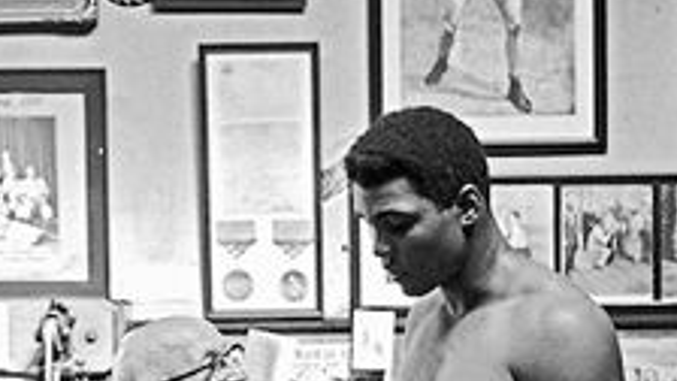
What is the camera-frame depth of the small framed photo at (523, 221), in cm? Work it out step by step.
Opposite edges: (549, 183), (549, 270)
Physical size parallel to the image plane ≈ 17.7 cm
Size in pixels = 270 - 183 = 87 px
Focal length ≈ 1900 px
Distance from the camera = focal length × physical size / size in pixels = 1900 × 17.7 / 87 = 386.6 cm
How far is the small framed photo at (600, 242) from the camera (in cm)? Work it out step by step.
Opposite edges: (606, 181), (606, 302)
Physical size parallel to the image plane ≈ 24.7 cm
Size in pixels = 302 - 181 = 121 px
Distance from the camera = focal length × physical size / size in pixels = 1900 × 24.7 / 121 = 387.9 cm
